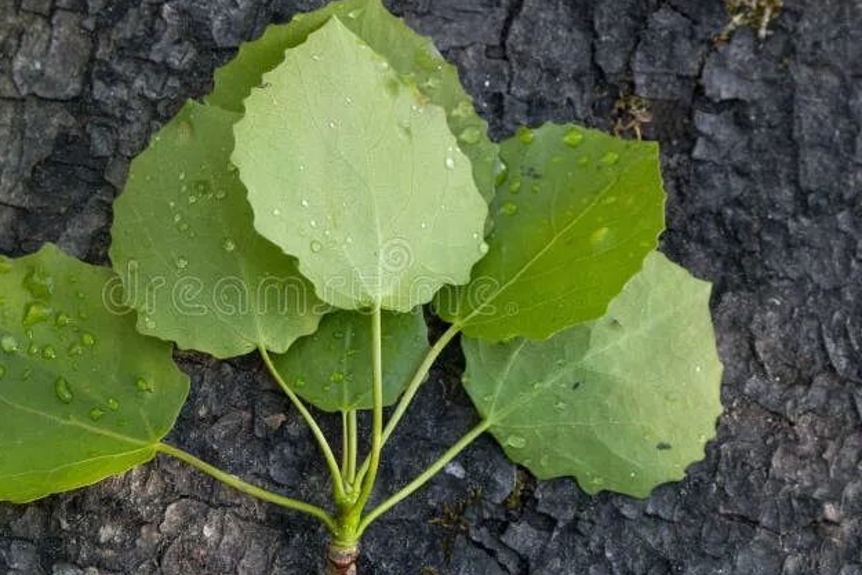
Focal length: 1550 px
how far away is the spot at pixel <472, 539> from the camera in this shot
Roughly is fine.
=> That's 28 centimetres.
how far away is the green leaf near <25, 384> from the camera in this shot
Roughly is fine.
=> That's 27 centimetres.
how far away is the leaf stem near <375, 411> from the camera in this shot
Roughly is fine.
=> That's 26 centimetres.
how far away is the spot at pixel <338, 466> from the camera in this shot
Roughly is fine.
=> That's 28 centimetres.
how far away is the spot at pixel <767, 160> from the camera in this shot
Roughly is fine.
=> That's 29 centimetres.
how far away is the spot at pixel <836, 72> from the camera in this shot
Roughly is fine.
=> That's 29 centimetres.
